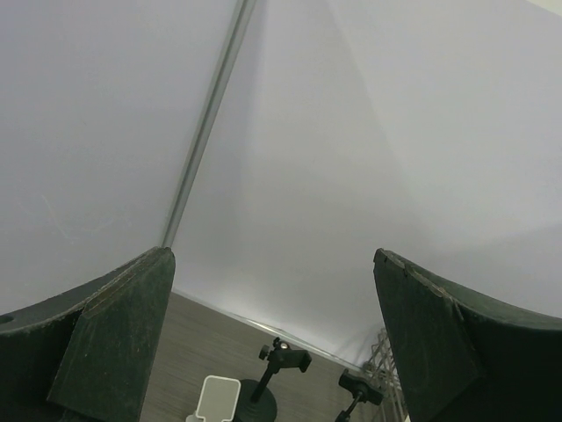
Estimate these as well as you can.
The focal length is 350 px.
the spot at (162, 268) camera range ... 5.2 in
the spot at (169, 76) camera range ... 22.3 in
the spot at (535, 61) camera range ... 27.4 in
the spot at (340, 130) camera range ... 30.9 in
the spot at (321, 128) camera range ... 31.1 in
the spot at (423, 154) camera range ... 30.7 in
